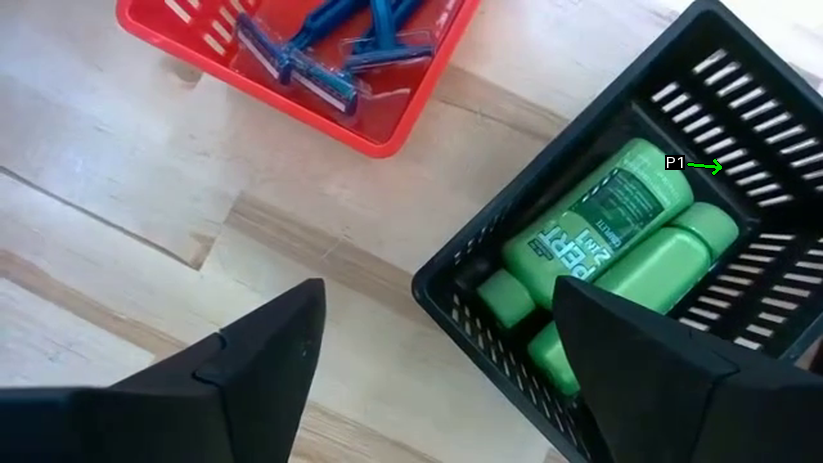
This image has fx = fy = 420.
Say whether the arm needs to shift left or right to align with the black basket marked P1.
Right
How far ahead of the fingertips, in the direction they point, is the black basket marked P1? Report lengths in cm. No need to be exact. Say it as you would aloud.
Nine centimetres
